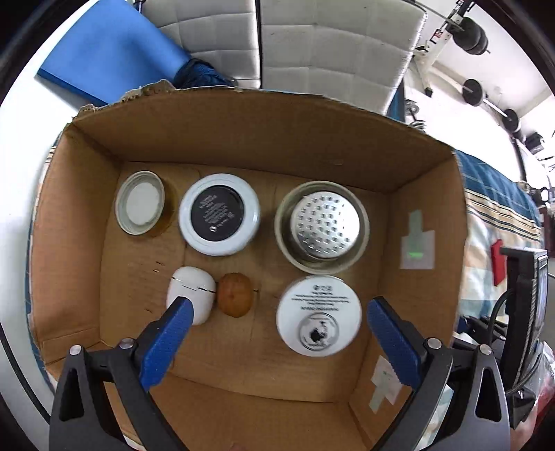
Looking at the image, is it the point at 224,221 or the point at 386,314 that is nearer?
the point at 386,314

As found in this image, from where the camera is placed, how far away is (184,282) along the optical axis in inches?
6.99

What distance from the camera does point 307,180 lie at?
20.5cm

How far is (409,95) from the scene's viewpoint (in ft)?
3.444

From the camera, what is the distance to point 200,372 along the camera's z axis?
18.3cm

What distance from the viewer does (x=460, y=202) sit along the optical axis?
0.327ft

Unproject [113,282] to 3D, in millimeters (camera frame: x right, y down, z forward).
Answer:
(-195, 55, 191)

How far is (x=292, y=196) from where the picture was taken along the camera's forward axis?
0.154 meters

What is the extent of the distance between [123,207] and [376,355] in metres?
0.287

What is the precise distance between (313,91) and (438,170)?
54.8 cm

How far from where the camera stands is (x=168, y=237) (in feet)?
0.648

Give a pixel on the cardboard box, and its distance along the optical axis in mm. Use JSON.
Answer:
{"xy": [242, 138], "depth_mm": 152}

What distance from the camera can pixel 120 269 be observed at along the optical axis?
19.3 cm

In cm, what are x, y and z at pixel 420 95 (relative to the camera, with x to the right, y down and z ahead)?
(104.8, -103.6, 105.4)

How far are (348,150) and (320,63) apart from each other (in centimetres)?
48.4

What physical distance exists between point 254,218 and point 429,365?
0.156m

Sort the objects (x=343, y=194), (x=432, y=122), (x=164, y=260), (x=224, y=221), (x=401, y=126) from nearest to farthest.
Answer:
(x=401, y=126) → (x=343, y=194) → (x=224, y=221) → (x=164, y=260) → (x=432, y=122)

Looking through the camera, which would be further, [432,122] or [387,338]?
[432,122]
